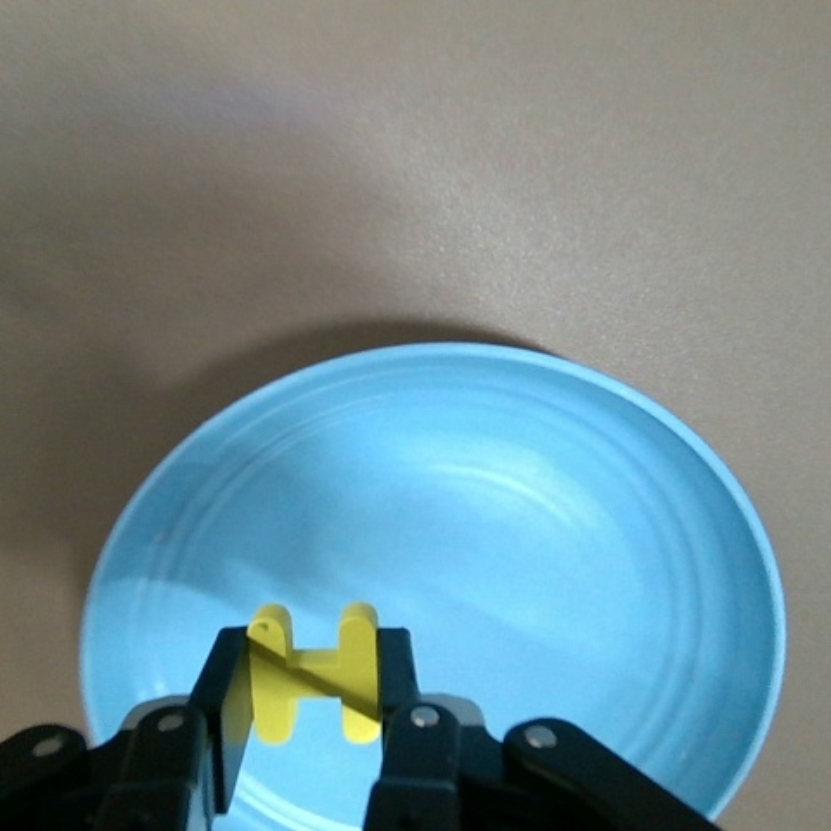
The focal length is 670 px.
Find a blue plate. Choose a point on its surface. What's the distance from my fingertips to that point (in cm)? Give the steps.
Where the fingertips would meet: pixel (314, 662), depth ≈ 16.4 cm
Blue plate: pixel (572, 558), depth ≈ 19.9 cm
Forward = object depth − fingertip depth = 19.9 − 16.4 = 3.5 cm
Right of the fingertips ≈ 7.4 cm
Down from the fingertips ≈ -1.8 cm
Total distance = √(forward² + right² + down²) = √(3.5² + 7.4² + (-1.8)²) = 8.4 cm
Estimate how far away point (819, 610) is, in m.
0.210
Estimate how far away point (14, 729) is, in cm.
21.6
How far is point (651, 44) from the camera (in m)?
0.166
